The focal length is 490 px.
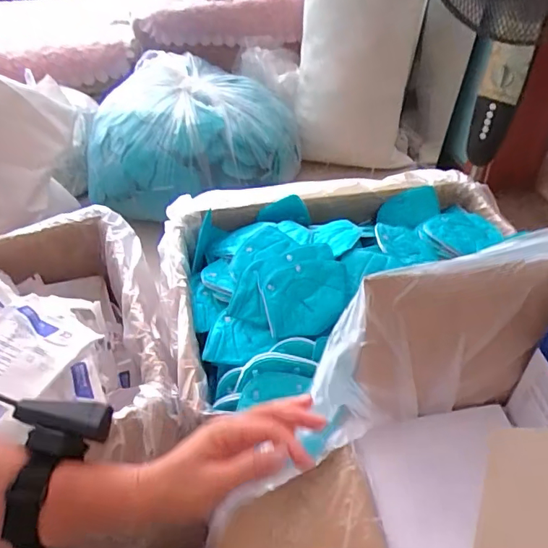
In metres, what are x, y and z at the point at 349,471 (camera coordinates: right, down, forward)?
(0.082, 0.216, 0.537)

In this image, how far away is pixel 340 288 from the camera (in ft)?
2.209

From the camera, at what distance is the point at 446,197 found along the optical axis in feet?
3.142

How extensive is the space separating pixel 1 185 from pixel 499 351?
3.731 ft

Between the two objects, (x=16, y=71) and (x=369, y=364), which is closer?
(x=369, y=364)

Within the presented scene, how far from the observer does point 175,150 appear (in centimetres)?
154.8

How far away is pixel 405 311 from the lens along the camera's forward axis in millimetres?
486

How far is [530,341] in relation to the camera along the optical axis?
1.740 ft

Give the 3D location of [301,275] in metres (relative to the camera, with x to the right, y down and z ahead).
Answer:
(0.038, 0.001, 0.678)

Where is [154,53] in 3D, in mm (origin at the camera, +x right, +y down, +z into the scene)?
(-388, -716, 1597)

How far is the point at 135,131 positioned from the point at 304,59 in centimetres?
68.1

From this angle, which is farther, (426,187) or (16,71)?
(16,71)

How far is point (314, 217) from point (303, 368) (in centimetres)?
41.3

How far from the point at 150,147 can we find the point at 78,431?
1.264 m

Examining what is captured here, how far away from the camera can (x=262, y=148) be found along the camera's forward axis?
63.91 inches

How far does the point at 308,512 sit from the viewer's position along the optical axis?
535 mm

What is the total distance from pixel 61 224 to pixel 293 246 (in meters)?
0.408

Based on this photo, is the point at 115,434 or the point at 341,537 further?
the point at 115,434

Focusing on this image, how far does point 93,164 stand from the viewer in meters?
1.625

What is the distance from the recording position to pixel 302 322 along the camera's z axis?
25.04 inches

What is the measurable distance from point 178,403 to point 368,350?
0.807ft

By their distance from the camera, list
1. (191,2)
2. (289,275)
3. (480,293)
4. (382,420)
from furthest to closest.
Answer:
(191,2), (289,275), (382,420), (480,293)

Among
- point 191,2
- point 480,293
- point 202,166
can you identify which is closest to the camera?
point 480,293
